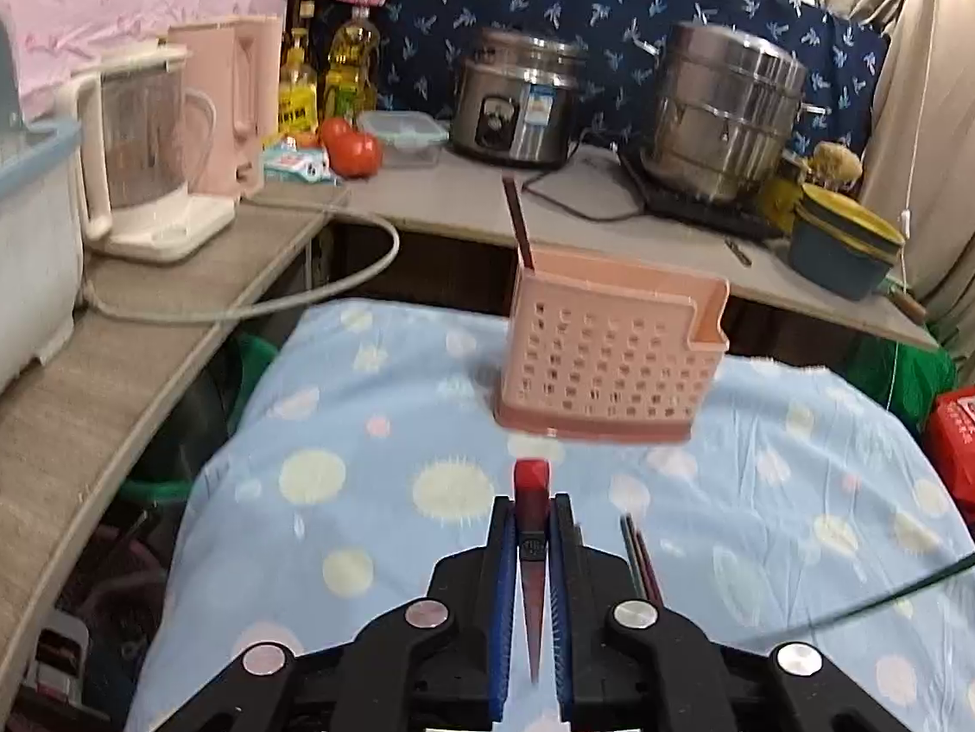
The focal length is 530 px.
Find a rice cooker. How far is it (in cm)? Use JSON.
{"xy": [518, 98], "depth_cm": 86.9}
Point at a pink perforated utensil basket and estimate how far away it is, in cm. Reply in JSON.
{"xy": [609, 357], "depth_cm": 42.3}
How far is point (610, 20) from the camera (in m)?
1.005
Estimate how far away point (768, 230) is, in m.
0.920
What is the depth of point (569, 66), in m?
0.885
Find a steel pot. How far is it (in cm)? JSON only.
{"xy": [730, 115], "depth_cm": 78.7}
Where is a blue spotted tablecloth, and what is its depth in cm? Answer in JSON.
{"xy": [376, 504], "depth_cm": 36.6}
